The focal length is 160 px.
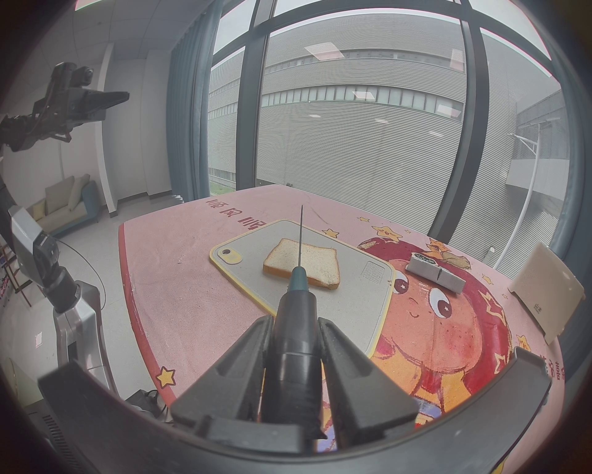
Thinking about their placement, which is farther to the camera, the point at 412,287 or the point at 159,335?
the point at 412,287

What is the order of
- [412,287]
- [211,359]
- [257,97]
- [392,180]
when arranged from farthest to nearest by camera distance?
1. [257,97]
2. [392,180]
3. [412,287]
4. [211,359]

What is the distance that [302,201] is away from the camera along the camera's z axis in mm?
518

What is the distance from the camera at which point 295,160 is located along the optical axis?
1.118 meters

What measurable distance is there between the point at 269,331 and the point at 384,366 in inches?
5.39

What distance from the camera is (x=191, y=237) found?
0.278 metres

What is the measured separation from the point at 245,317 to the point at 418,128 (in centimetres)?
101.5

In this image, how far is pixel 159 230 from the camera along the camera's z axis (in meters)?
0.283

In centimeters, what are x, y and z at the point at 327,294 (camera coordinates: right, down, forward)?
(4.1, 7.4, 19.7)

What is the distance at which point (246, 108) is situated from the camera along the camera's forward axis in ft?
3.458

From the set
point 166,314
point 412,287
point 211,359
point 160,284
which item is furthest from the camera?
point 412,287

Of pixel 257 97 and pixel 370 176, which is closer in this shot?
pixel 370 176

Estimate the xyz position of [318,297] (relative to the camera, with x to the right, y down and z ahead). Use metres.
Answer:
(0.030, 0.075, 0.192)

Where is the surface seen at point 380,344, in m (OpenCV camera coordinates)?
(0.092, 0.116, 0.142)

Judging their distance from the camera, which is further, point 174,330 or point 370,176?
point 370,176

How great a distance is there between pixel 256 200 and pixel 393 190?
742mm

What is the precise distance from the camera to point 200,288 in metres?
0.183

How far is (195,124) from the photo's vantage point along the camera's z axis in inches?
50.61

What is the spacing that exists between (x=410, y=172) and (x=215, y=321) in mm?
980

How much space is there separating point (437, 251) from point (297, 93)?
4.026 ft

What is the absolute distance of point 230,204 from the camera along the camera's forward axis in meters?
0.439

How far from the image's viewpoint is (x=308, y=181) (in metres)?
1.118

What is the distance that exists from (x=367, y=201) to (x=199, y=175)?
5.613ft
